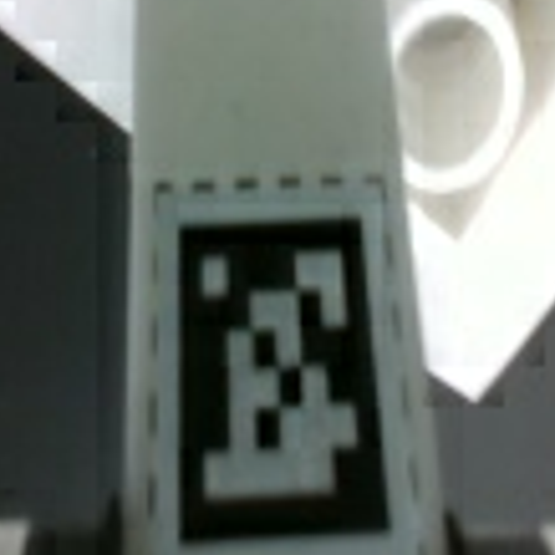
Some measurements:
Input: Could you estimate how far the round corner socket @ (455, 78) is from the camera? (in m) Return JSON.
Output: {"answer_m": 0.200}
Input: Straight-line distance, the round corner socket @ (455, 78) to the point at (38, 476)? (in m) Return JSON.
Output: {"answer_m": 0.173}
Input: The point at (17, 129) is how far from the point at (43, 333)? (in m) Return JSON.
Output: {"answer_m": 0.048}
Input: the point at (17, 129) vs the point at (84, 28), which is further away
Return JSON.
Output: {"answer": "point at (17, 129)"}
